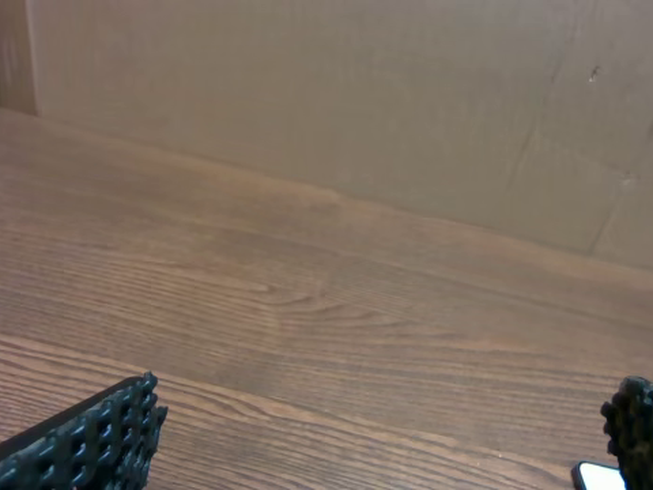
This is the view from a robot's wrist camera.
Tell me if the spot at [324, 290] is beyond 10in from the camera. yes
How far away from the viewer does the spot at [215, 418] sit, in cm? The camera is 29cm from the spot at [215, 418].
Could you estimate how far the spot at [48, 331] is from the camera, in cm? The camera is 33cm from the spot at [48, 331].
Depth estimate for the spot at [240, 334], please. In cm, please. Maybe 35cm.
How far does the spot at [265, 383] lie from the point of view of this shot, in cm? Estimated at 32cm.
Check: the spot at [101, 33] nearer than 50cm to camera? no
